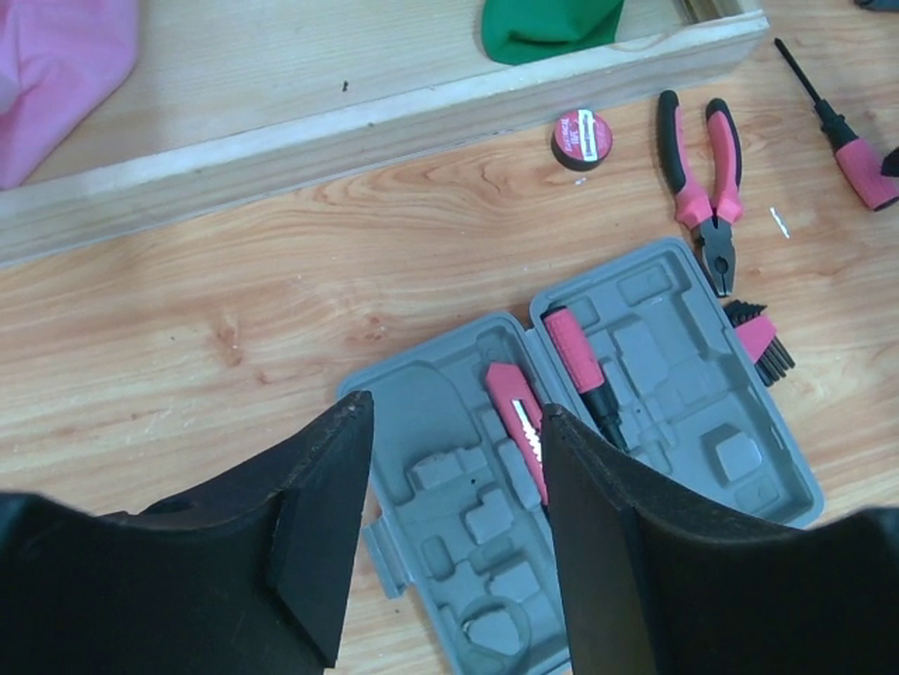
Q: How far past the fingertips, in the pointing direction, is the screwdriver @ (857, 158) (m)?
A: approx. 0.296 metres
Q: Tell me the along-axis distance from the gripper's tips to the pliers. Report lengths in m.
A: approx. 0.235 metres
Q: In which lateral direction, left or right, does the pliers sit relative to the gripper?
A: right
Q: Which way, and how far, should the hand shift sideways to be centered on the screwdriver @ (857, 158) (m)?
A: 0.297 metres to the right
